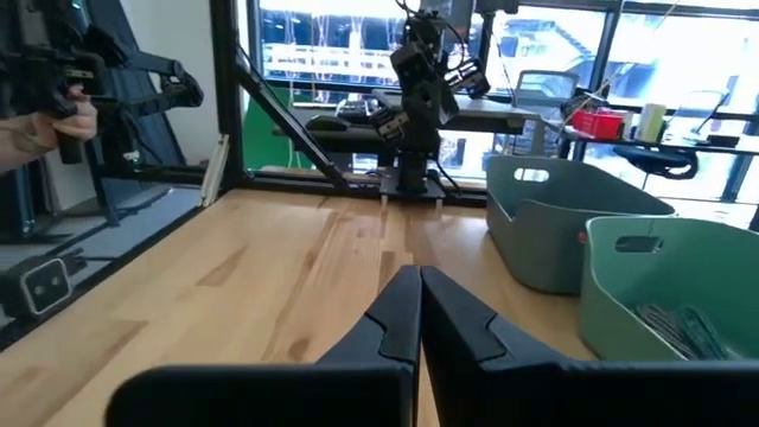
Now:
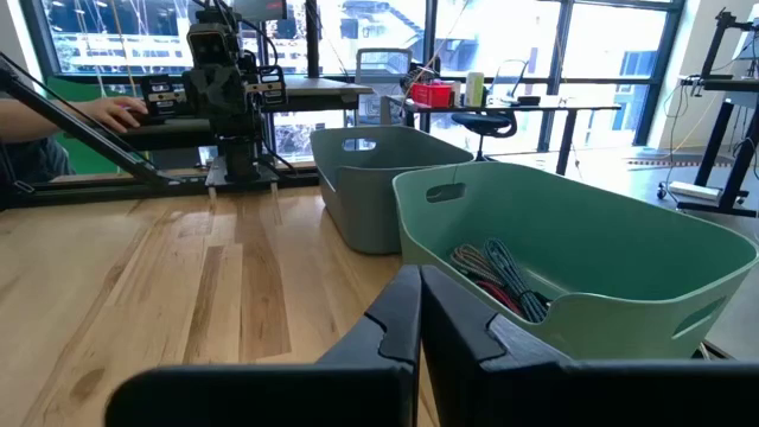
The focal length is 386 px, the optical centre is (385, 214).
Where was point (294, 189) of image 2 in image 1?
[456, 207]
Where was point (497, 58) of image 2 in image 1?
[678, 86]
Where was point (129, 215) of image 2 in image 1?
[318, 209]
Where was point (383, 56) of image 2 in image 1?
[541, 77]
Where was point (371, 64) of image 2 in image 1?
[526, 84]
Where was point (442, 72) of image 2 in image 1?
[610, 100]
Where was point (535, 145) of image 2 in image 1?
[718, 193]
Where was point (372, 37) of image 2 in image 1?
[531, 56]
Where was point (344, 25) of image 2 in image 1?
[503, 43]
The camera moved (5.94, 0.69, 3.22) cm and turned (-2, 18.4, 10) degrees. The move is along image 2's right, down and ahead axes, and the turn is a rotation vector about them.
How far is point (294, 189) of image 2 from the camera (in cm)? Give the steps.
Match in image 1: (456, 207)
Lens distortion: small
With the camera's turn undone = (456, 207) rotated by (2, -18.4, -10) degrees = (328, 192)
Parallax in x = 328 - 294 = 34 px
Pixels from centre = 328 - 385 = -57 px
Depth = (focal length * move right - pixels from centre * move ahead) / parallax = (386 * 5.94 - (-57) * 3.22) / 34 = (2292.84 - (-183.54)) / 34 = 2476.38 / 34 = 72.8 cm
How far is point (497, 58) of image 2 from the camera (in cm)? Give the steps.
Match in image 1: (678, 86)
Lens distortion: small
With the camera's turn undone = (678, 86) rotated by (2, -18.4, -10) degrees = (497, 59)
Parallax in y = 59 - 58 = 1 px, too small to triangulate
Depth by eye ≈ 392.8 cm
